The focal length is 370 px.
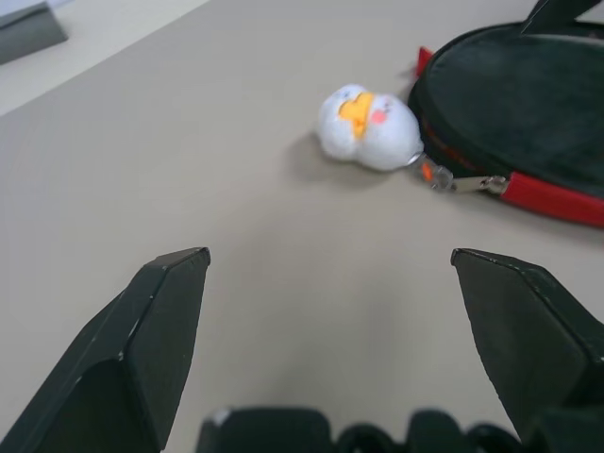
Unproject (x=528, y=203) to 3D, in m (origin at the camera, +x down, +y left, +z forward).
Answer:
(-0.015, -0.130, 0.205)

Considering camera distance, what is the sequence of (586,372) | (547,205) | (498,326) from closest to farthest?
(586,372), (498,326), (547,205)

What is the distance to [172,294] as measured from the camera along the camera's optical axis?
7.4 cm

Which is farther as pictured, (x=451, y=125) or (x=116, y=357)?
(x=451, y=125)

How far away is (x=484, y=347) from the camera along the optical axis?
8.6cm

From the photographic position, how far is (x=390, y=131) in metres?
0.222

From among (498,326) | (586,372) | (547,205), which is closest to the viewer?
(586,372)

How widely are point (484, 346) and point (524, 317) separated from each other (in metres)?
0.018

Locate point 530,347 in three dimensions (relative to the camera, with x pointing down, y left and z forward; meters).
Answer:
(0.023, -0.044, 0.069)

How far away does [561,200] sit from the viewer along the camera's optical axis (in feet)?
0.640

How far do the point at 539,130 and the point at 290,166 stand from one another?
0.516ft

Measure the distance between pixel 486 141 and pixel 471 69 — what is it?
0.266ft

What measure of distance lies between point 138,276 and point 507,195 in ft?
0.676

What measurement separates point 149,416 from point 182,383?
0.051ft

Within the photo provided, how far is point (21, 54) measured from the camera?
47.0cm

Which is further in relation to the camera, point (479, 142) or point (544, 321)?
point (479, 142)

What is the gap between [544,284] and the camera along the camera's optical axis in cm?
7.0

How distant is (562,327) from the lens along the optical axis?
6.2cm

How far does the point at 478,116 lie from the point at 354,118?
8.1cm

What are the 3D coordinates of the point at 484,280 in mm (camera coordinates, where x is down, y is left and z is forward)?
(12, -45, 88)

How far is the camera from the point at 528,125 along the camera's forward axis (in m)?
0.223

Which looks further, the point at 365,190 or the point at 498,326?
the point at 365,190

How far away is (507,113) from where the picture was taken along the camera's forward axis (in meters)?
0.231
